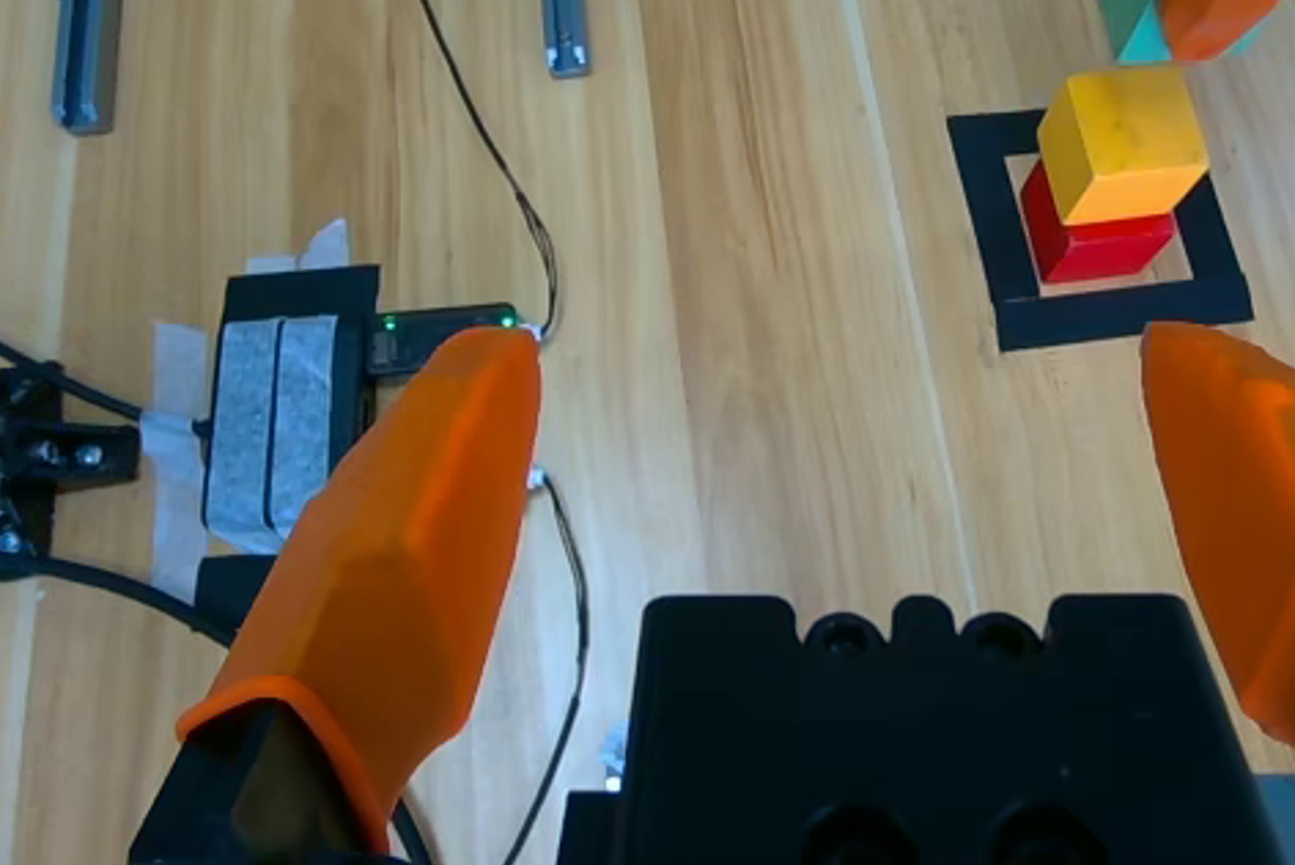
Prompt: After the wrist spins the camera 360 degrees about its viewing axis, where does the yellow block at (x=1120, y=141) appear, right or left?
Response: Right.

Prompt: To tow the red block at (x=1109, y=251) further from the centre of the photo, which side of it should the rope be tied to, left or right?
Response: Right.

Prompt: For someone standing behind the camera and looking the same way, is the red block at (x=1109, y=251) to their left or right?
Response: Right.

